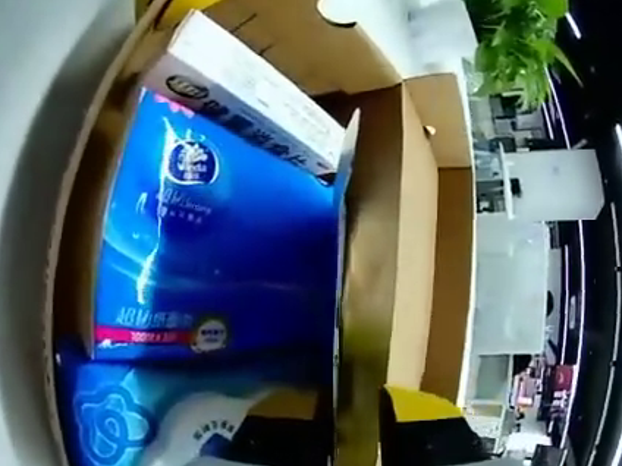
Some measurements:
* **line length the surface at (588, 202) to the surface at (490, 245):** 458 cm
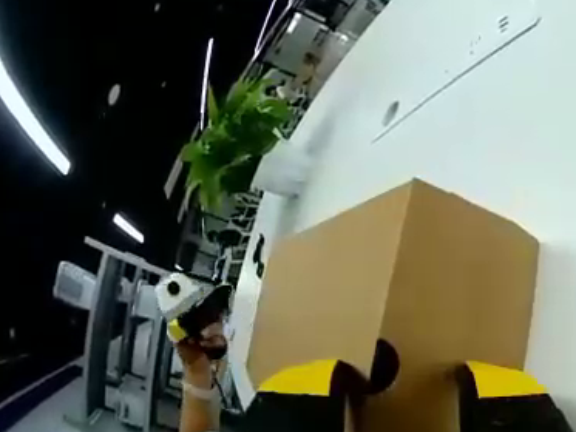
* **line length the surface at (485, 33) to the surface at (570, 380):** 29 cm
